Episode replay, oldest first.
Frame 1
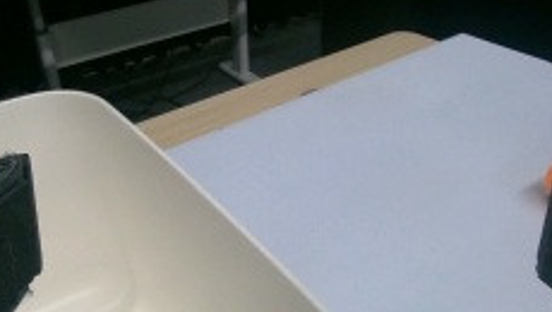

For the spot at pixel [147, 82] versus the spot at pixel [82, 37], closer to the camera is the spot at pixel [82, 37].
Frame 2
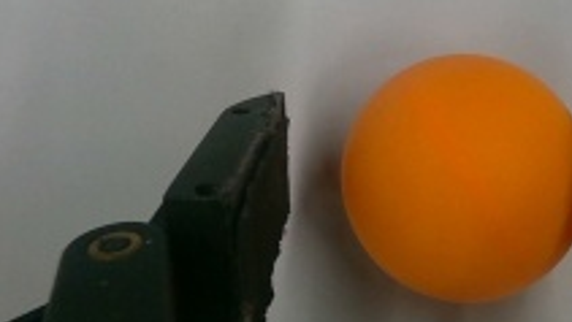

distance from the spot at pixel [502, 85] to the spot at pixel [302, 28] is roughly 0.05 m
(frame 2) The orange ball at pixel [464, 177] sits 0.08 m from the camera.
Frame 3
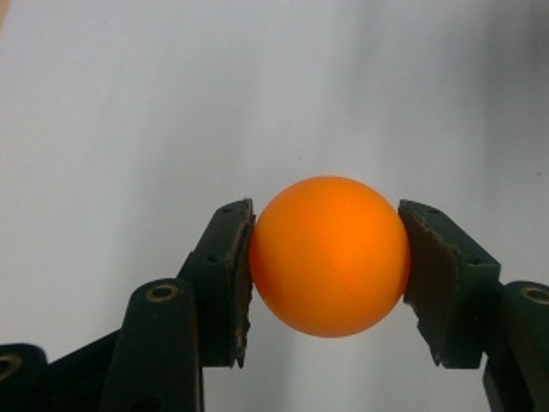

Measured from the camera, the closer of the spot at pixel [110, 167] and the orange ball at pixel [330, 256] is the orange ball at pixel [330, 256].
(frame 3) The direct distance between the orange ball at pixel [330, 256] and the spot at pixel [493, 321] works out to 0.03 m.
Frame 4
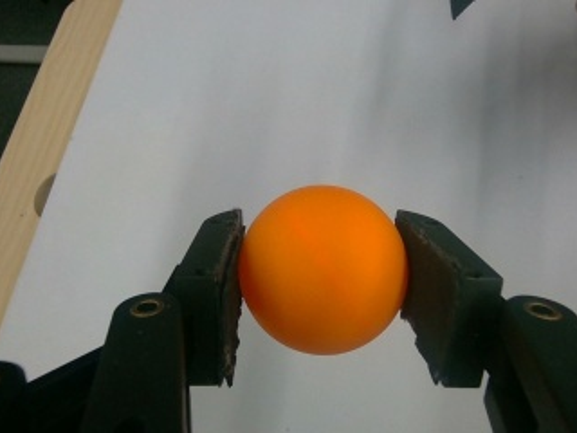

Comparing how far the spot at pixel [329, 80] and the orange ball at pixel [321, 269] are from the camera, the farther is the spot at pixel [329, 80].
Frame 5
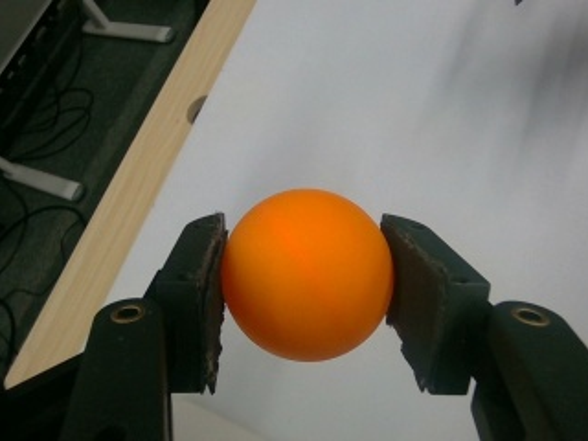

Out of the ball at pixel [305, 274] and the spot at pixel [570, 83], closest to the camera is the ball at pixel [305, 274].
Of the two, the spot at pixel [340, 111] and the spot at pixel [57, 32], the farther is the spot at pixel [57, 32].
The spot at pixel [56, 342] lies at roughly 0.43 m from the camera.
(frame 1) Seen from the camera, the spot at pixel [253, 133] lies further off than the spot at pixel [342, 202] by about 0.09 m.
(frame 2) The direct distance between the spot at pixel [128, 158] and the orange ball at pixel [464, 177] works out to 0.07 m.
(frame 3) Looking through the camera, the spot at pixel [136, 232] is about 0.23 m away.
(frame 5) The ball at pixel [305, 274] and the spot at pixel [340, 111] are 0.39 m apart.
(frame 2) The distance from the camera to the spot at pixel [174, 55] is 0.12 m.
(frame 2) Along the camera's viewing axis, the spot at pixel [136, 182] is 0.12 m out.
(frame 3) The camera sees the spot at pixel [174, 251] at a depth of 0.22 m.
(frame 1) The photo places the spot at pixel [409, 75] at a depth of 0.63 m.
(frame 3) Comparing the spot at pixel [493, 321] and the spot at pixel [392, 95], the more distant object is the spot at pixel [392, 95].
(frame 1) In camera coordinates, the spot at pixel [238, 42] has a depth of 2.01 m.
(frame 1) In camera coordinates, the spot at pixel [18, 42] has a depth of 1.60 m.
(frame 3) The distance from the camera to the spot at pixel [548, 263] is 0.19 m.
